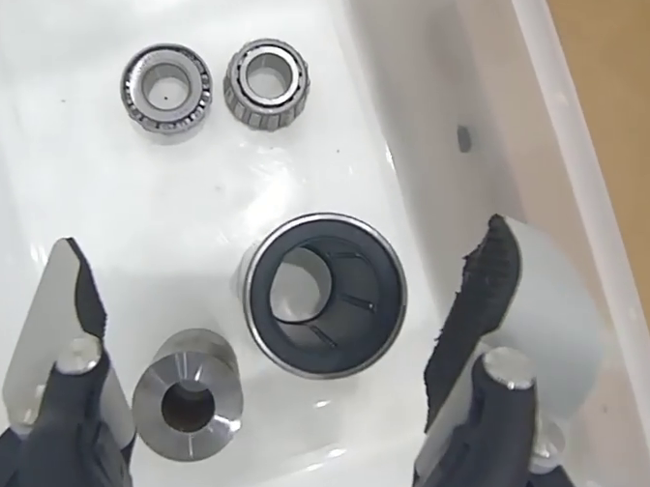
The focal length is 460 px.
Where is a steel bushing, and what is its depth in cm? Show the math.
Position in the image: (269, 79)
Edges: (252, 128), (281, 42)
Size in the image = sqrt((281 - 252)**2 + (128 - 42)**2) = 91 px
Real size ~ 3.8 cm
Depth = focal length * real size / size in the image = 460 * 3.8 / 91 = 19.2 cm
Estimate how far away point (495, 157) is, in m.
0.15
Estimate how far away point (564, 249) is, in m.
0.13
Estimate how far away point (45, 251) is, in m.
0.20
